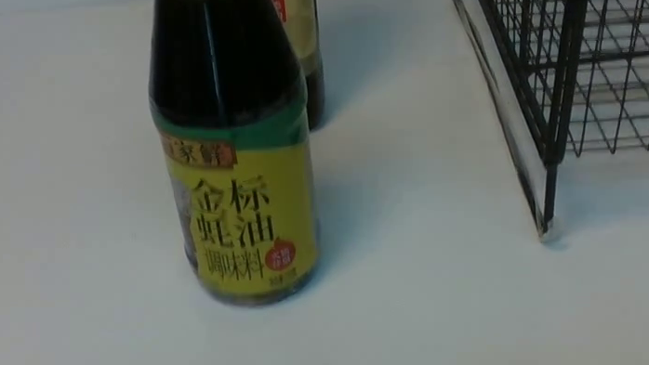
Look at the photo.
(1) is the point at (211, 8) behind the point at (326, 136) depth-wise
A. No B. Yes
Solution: A
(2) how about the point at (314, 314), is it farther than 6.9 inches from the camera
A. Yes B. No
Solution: A
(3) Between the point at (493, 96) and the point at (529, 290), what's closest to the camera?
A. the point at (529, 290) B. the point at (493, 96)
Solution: A
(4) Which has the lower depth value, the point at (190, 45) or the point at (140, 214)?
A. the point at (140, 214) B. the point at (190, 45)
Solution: B
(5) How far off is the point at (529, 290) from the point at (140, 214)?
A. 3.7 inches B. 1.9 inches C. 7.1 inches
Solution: C
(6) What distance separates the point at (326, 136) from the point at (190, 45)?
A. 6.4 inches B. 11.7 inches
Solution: A
